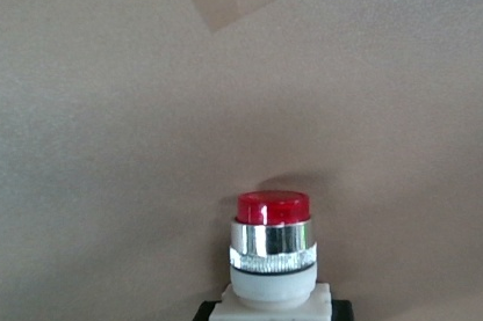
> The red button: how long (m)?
0.023 m
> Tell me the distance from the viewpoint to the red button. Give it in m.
0.143 m
